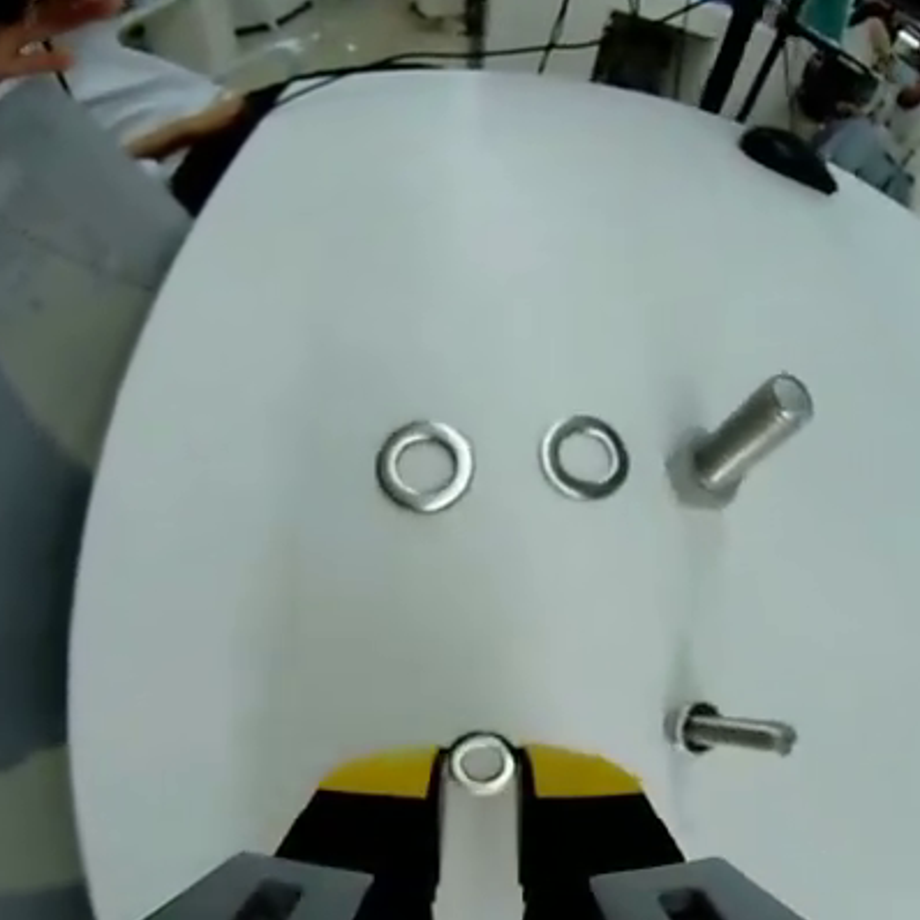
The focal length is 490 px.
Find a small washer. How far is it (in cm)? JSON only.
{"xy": [440, 435], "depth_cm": 18.1}
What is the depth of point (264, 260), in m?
0.209
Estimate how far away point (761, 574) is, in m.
0.172
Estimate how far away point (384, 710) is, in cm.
15.4
